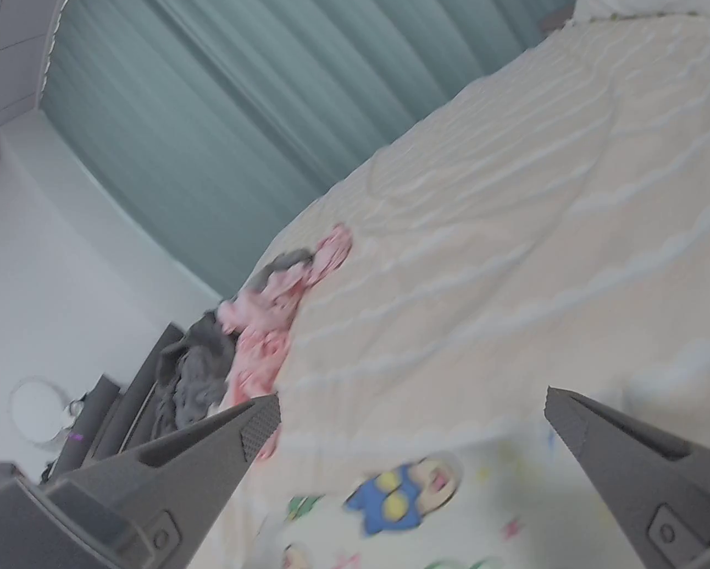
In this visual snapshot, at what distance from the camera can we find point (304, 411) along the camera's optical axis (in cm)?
31.8

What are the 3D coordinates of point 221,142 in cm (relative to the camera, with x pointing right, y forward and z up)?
(-80.3, 148.9, 79.5)

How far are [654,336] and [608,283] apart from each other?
1.96 inches

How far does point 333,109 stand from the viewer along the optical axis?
1.248 meters

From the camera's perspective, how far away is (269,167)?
1539 millimetres

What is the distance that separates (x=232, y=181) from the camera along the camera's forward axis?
5.433 feet

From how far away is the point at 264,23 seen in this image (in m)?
1.010

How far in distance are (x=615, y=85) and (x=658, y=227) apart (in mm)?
297

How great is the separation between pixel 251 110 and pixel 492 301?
1602 mm

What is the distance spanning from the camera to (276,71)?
3.826 feet

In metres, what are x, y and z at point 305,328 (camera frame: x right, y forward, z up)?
(-0.081, 0.464, -0.071)

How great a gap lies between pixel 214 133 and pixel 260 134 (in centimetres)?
31.3

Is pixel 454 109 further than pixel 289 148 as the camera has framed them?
No

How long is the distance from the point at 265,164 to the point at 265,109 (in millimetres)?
313

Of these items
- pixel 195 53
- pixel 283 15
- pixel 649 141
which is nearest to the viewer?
pixel 649 141

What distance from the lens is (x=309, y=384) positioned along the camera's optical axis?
345mm

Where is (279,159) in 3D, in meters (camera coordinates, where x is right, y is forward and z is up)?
(-0.436, 1.496, 0.680)

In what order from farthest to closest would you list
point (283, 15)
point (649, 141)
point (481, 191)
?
point (283, 15)
point (481, 191)
point (649, 141)

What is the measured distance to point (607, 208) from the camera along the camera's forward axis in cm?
16.8

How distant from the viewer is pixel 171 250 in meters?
2.271

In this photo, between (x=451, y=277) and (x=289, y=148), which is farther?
(x=289, y=148)

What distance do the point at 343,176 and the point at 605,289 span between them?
1.489m
